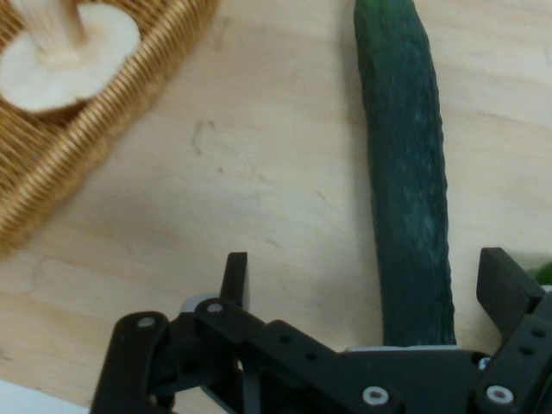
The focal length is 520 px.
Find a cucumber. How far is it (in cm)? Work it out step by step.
Location: (395, 64)
Opposite edges: (370, 175), (444, 168)
Size in pixels = √((444 - 370)² + (175 - 168)²) = 74 px
Real size ≈ 3.7 cm
Distance from the camera = focal length · real size / size in pixels = 520 · 3.7 / 74 = 26.0 cm
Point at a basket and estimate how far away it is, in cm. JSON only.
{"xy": [48, 155], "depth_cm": 22.5}
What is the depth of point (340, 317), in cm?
27.7
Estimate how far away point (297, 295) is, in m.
0.28
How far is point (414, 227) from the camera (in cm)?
25.3
